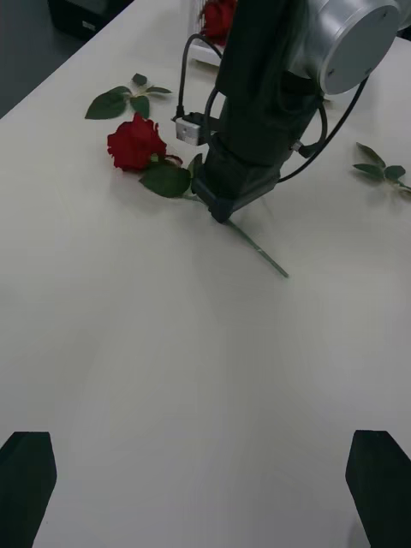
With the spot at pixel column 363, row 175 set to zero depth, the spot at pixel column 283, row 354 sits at -0.19m.
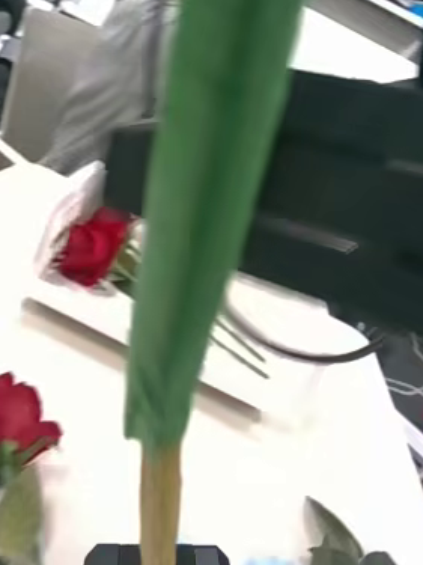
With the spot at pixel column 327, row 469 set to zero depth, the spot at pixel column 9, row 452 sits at -0.28m.
